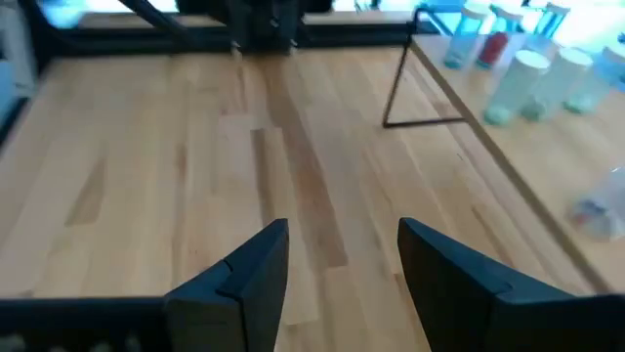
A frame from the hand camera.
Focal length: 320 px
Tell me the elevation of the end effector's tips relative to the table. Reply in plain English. The drop is 0.230 metres.
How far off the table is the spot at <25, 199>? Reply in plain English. Its height is 0.000 metres.
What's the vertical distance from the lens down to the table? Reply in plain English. The camera is at 0.324 metres.
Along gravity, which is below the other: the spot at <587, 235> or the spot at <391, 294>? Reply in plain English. It's the spot at <391, 294>.
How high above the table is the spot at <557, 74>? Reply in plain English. It's 0.196 metres up.
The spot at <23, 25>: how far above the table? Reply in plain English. Its height is 0.065 metres.
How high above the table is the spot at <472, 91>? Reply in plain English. Its height is 0.148 metres.
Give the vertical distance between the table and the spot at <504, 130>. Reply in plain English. It's 0.148 metres up.
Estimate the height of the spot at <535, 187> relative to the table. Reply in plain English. Its height is 0.148 metres.
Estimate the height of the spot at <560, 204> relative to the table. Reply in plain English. It's 0.148 metres up.
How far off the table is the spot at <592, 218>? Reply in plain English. Its height is 0.152 metres.
